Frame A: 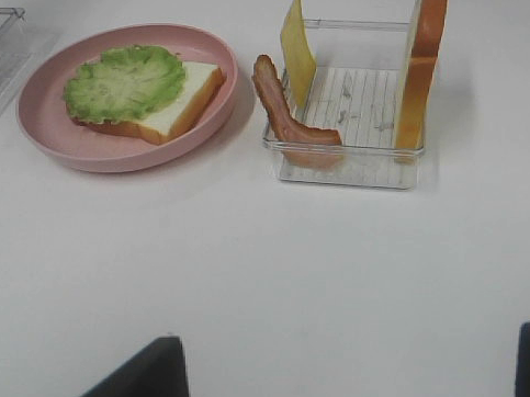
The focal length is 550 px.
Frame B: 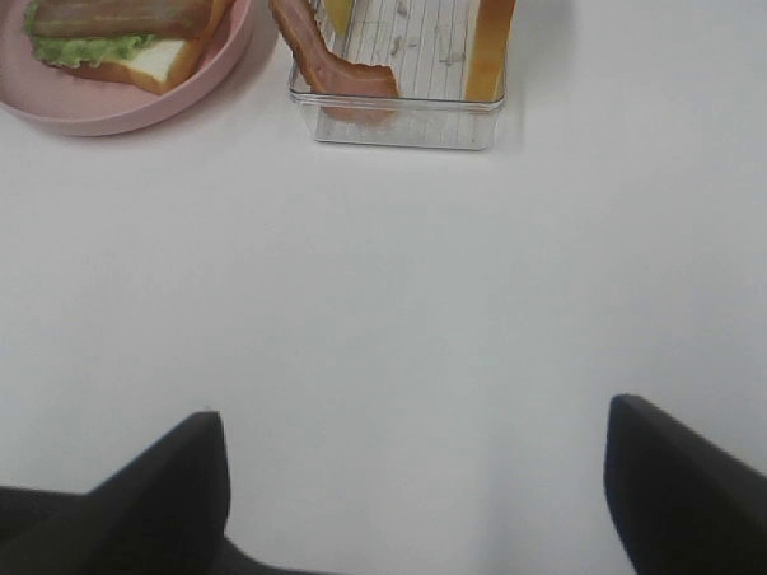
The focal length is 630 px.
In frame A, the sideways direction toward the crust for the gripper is right.
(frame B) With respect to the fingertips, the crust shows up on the left side of the frame.
